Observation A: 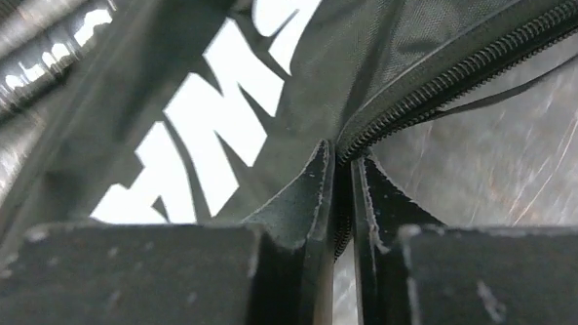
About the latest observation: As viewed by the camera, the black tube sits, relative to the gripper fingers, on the left.
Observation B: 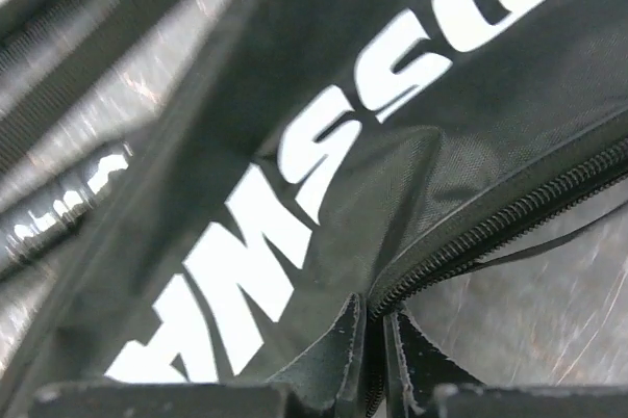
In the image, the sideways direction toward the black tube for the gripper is left.
